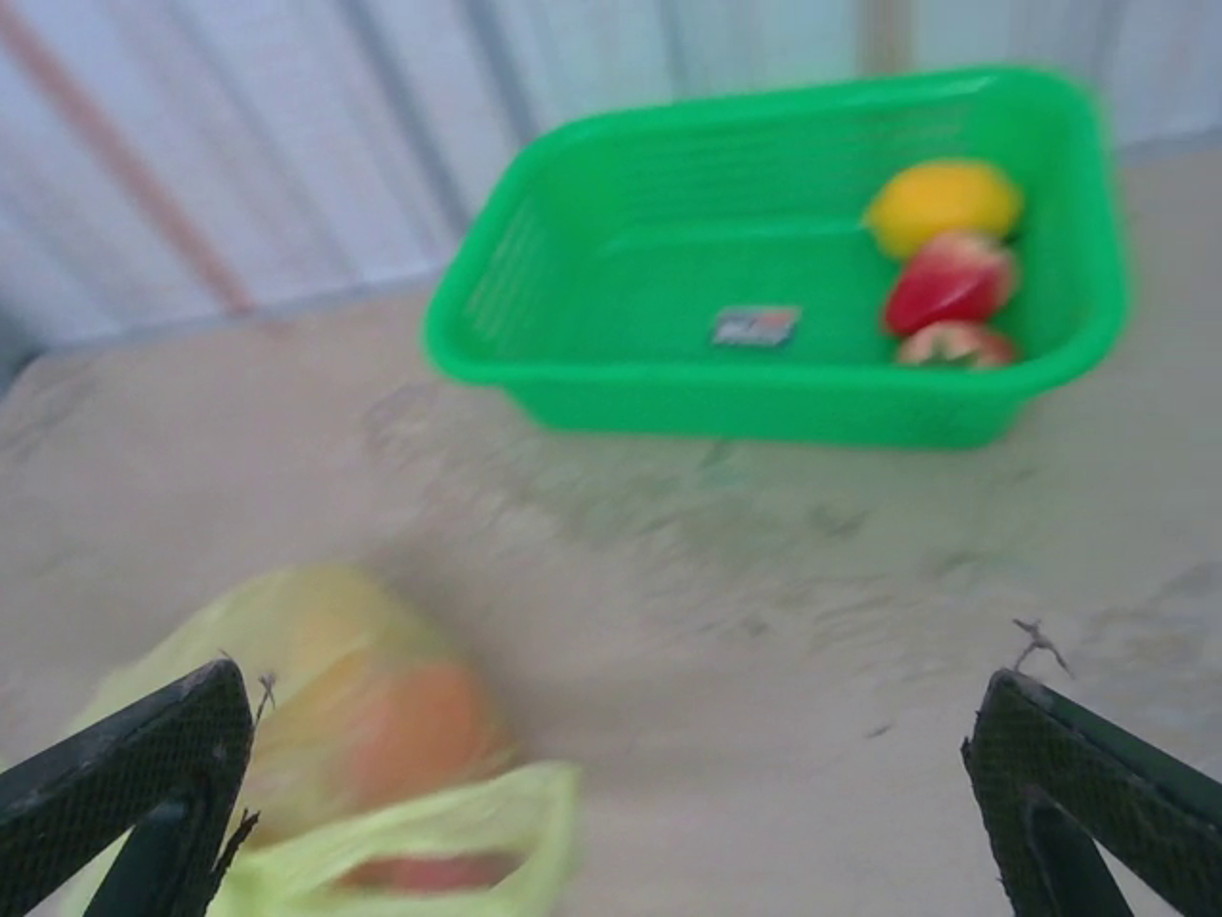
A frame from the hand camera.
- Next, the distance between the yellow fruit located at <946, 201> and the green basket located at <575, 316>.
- 10.4in
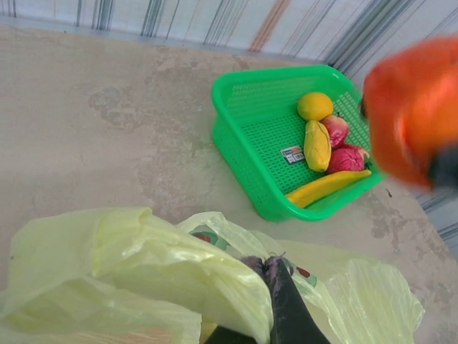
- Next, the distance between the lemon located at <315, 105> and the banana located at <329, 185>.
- 7.1in
